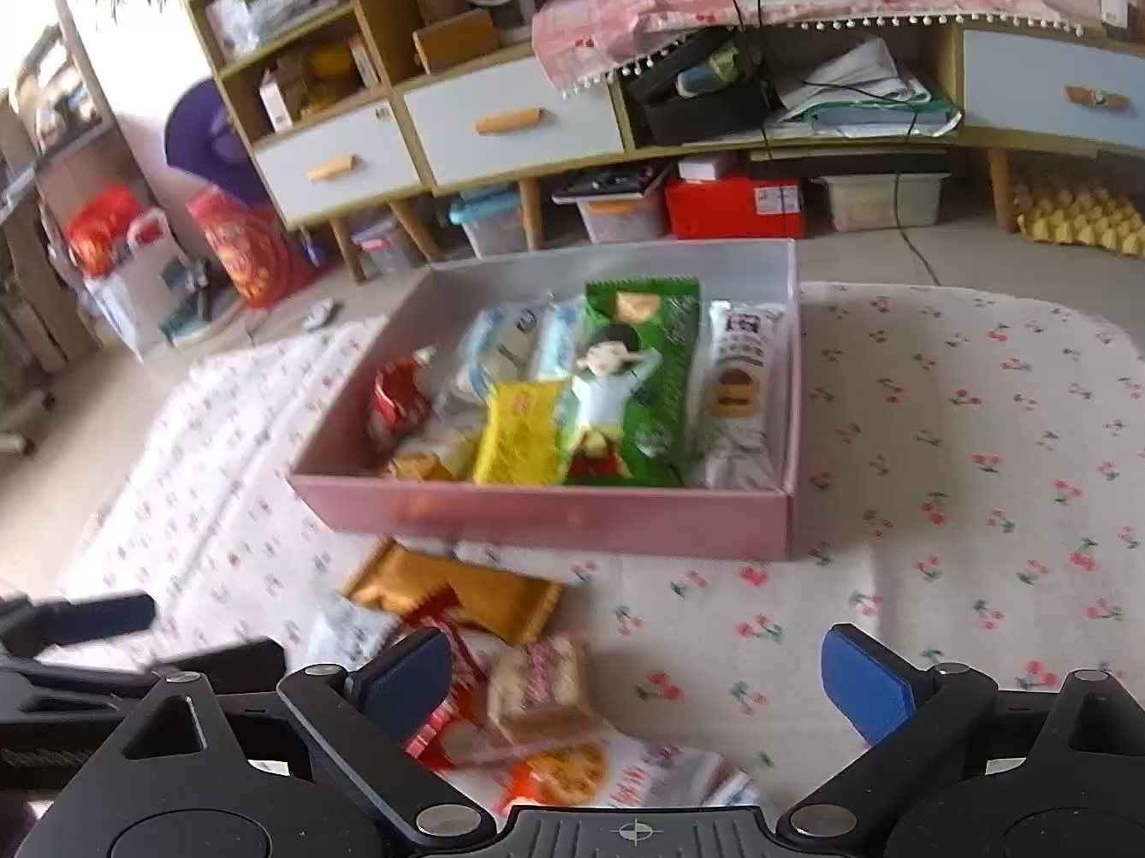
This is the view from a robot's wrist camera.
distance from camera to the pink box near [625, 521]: 0.26 meters
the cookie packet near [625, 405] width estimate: 0.05 meters
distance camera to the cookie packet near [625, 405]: 0.26 meters
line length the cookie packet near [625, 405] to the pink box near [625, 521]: 0.05 meters
